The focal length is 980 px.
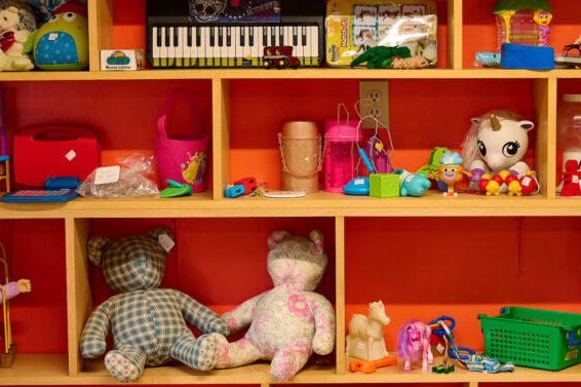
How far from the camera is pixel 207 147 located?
11.2ft

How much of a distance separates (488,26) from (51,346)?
190 cm

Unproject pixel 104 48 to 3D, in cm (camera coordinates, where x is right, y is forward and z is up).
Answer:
(-62, 333, 48)

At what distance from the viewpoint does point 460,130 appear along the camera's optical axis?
3.38 meters

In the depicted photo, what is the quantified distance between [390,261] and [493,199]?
0.48 metres

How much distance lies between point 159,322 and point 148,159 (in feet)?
1.84

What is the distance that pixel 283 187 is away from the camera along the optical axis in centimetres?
339

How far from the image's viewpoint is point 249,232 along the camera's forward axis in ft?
11.4

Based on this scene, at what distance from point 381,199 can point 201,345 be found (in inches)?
29.5

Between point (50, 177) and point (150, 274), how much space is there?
473 millimetres

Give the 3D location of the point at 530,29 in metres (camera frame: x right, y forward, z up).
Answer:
(0.81, 3.25, 0.56)

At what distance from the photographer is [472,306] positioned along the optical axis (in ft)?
11.3

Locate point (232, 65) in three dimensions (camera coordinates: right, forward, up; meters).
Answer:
(-0.19, 3.28, 0.43)

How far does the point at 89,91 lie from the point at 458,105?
1.28 metres

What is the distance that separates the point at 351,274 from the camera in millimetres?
3445

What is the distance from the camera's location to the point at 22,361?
3.44 meters

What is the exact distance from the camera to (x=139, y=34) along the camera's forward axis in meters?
3.43

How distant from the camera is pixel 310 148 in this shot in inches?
130
